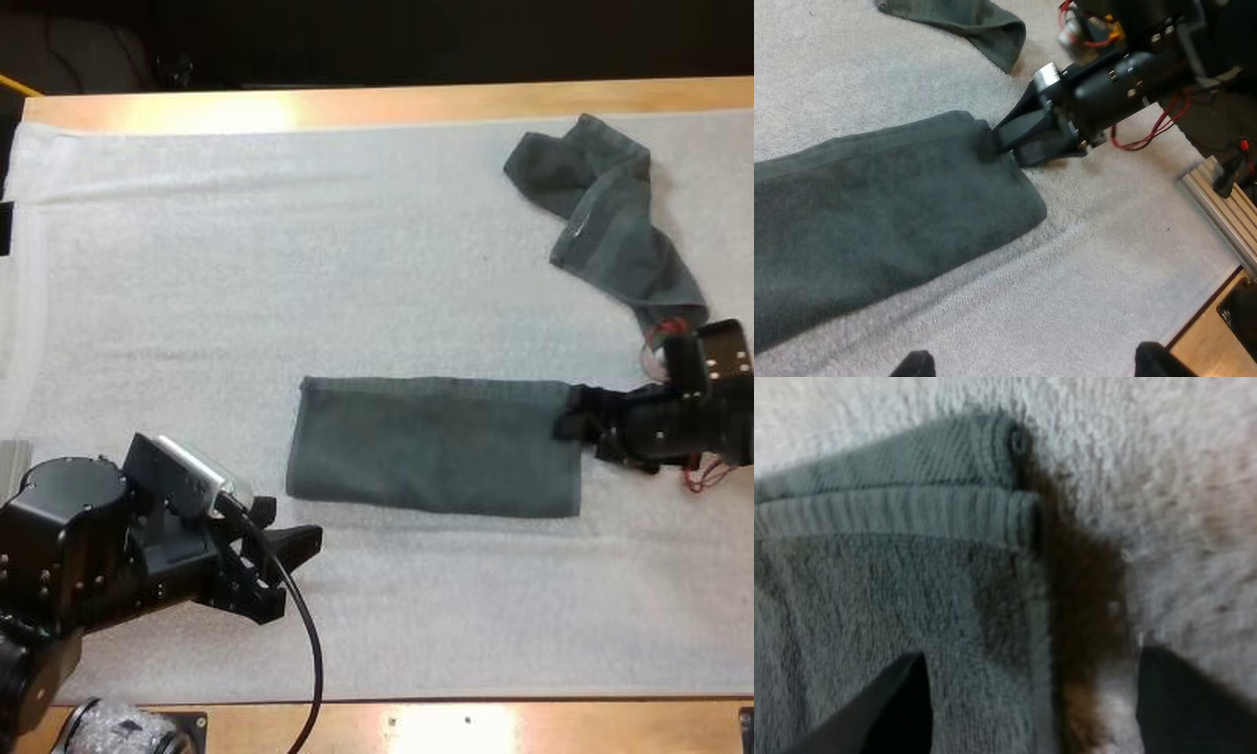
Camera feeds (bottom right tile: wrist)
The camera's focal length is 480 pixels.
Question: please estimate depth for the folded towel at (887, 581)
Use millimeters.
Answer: About 152 mm.

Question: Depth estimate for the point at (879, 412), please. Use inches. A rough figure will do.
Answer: Estimated at 6 in.

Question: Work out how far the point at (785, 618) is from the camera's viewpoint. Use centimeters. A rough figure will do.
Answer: It's roughly 19 cm from the lens.

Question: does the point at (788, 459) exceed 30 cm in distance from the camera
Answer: No

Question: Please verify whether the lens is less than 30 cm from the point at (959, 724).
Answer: Yes

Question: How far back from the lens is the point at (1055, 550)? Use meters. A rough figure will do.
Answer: 0.12 m from the camera.

